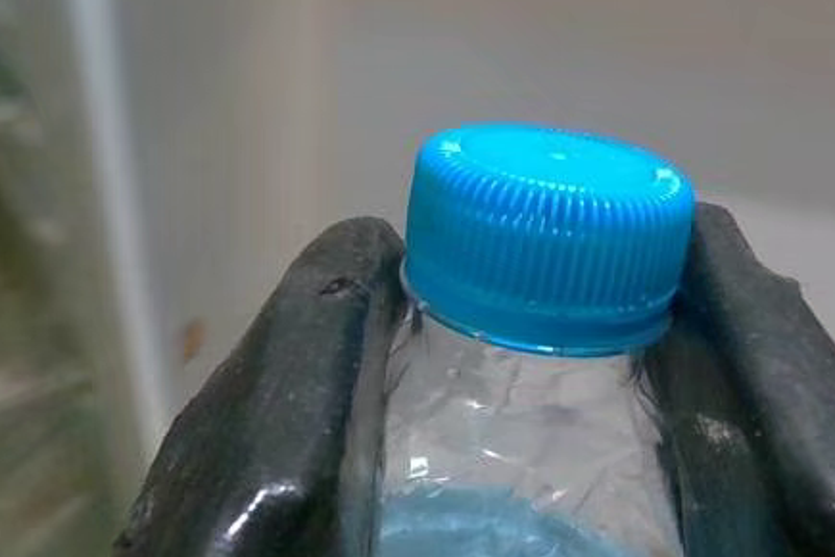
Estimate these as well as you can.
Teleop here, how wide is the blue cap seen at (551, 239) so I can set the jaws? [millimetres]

~29mm

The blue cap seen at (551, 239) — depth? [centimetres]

~7.2cm

